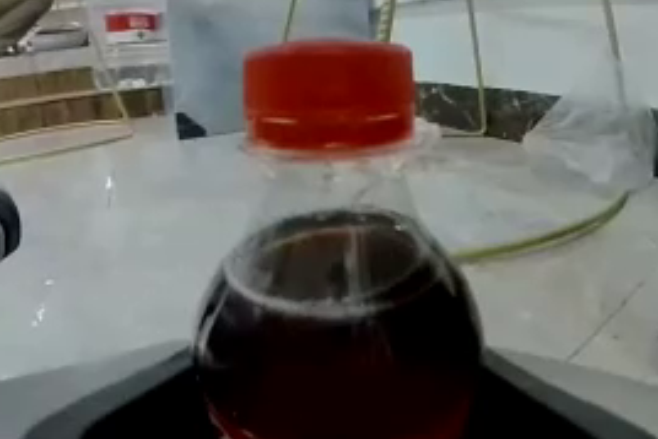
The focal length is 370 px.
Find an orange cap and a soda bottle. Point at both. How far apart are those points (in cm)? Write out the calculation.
Orange cap: pixel (310, 94), depth ≈ 5.2 cm
Soda bottle: pixel (337, 347), depth ≈ 5.2 cm
Gap in the image plane ≈ 3.7 cm
Depth gap = 5.2 - 5.2 = 0.0 cm
Straight-line distance = √(gap in the image plane² + depth gap²) = √(3.7² + 0.0²) = 3.7 cm
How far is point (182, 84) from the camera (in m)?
0.753
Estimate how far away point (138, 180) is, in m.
0.519
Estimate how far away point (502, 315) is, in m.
0.219
